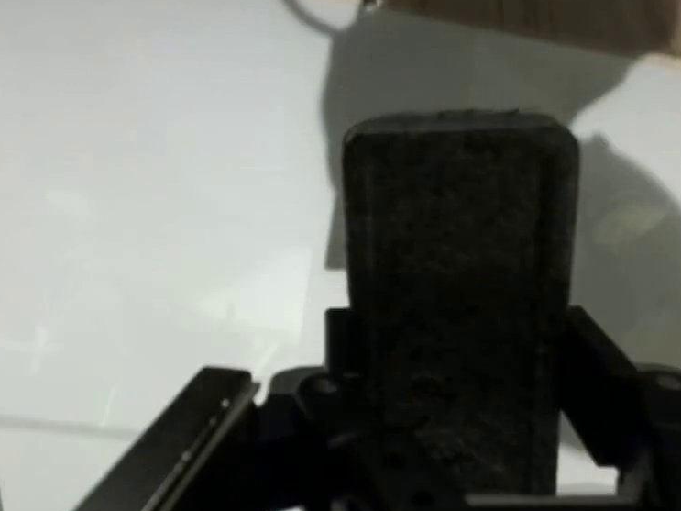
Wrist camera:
distance camera the block located at <461, 216>
Use centimeters. Answer in JSON.

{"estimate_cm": 14.7}

Do you think point <168, 456> or point <513, 194> is closer to the camera? Answer in JSON.

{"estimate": "point <168, 456>"}

I'd like the distance from the camera to point <184, 411>. Use centimeters. Answer in JSON.

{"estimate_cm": 11.4}

How far apart, point to point, are point <513, 194> and the block located at <461, 216> in centimeters? Answer in JSON.

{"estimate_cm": 1.2}

Are the camera and point <547, 412> separated by more than 10 centimetres? Answer in JSON.

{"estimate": true}

What's the range from the camera to point <502, 305> in centimeters? Answer in JSON.

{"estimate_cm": 15.0}

